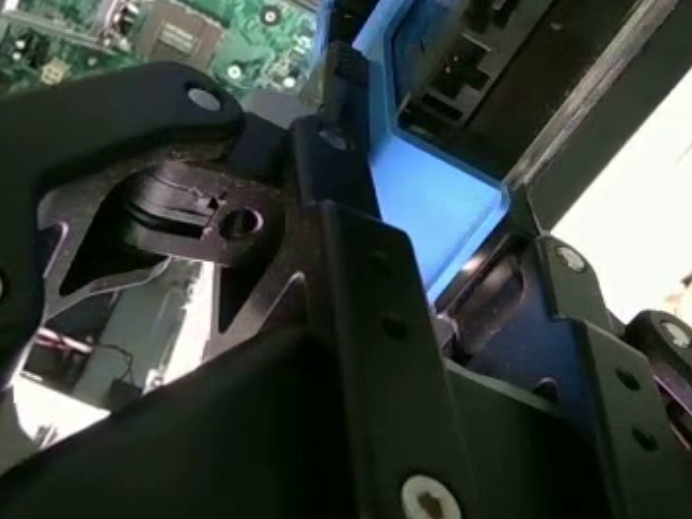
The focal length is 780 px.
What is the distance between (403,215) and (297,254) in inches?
1.87

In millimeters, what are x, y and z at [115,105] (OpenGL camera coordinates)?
(-30, 20, -98)

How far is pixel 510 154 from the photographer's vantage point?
0.475 feet

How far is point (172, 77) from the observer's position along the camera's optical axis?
4.32 inches

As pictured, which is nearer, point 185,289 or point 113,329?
point 113,329

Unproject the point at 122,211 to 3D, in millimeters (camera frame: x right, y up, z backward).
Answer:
(-30, 7, -105)

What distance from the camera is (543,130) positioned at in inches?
5.64

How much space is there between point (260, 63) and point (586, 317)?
1.127 feet

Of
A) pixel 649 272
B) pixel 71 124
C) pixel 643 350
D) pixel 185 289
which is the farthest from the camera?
pixel 649 272

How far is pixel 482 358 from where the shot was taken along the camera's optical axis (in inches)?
4.90

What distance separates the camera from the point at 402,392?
77 millimetres

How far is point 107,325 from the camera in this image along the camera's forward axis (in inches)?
15.73

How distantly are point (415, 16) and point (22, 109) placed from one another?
0.088 metres

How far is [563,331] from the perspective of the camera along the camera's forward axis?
0.107 m

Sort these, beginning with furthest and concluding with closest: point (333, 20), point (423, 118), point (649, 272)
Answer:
point (649, 272) → point (333, 20) → point (423, 118)

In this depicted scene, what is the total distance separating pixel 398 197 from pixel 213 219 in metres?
0.039

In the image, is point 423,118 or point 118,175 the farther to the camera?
point 423,118

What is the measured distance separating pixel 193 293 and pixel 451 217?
35.5 centimetres

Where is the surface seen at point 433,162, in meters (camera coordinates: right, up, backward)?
(0.015, 0.017, -0.136)

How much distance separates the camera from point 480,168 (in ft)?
0.473

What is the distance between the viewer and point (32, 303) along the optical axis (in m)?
0.070

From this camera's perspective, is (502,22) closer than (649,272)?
Yes
